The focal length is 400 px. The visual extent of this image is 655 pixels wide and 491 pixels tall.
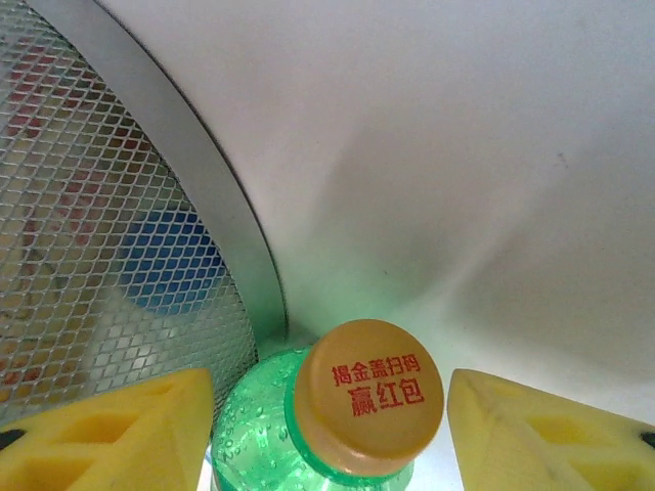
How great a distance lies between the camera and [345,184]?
10.0cm

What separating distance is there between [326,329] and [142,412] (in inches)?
3.16

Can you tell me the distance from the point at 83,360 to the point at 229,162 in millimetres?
66

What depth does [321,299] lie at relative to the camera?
5.34 inches

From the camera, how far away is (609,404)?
8.8cm

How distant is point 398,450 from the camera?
7.2 centimetres

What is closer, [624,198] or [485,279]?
[624,198]

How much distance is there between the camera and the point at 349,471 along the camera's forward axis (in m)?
0.074

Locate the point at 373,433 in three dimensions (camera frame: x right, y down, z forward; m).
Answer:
(0.008, 0.034, 0.071)

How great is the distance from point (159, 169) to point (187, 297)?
1.43 inches

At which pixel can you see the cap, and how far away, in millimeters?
(370, 398), 74 millimeters

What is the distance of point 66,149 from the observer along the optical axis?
98 mm

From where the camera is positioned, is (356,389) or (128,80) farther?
(128,80)

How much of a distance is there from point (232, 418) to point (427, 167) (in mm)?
87

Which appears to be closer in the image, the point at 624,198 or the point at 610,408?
the point at 624,198

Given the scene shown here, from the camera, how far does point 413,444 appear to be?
0.074 m

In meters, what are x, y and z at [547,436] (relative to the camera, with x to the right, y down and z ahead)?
(0.040, 0.035, 0.072)

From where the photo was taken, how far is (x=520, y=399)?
76 mm
